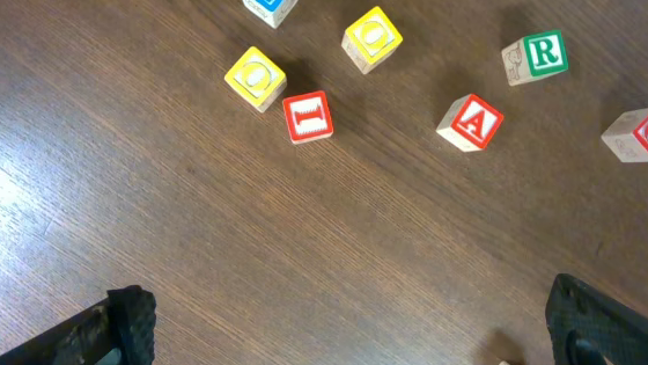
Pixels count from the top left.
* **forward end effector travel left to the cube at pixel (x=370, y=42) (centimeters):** 20
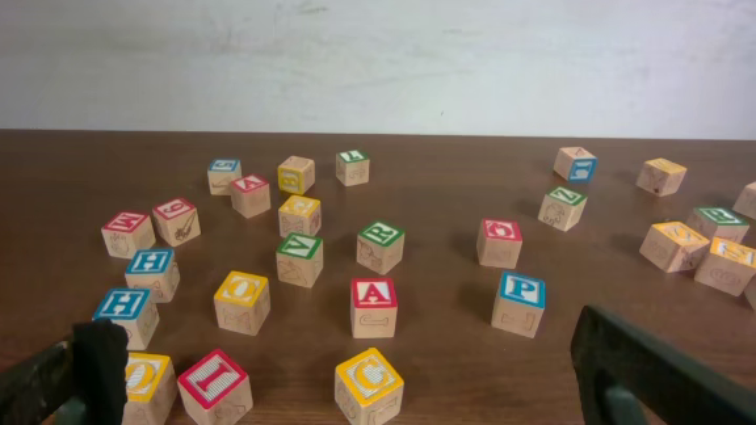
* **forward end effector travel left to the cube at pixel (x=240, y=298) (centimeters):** 16
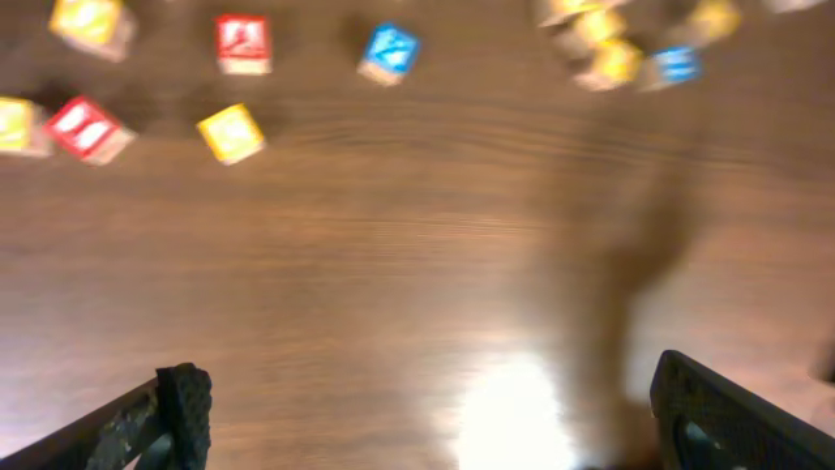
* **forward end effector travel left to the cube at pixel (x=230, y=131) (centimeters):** 23
